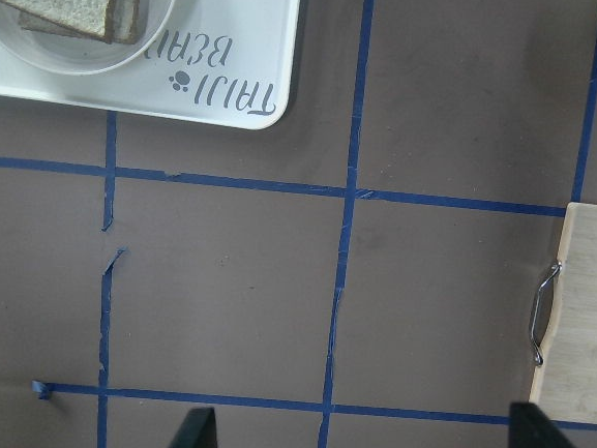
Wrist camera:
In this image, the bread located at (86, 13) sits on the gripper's left.
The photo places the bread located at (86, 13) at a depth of 42.8 cm.
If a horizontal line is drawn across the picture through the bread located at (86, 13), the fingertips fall below it.
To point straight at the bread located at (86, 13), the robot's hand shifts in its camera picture up.
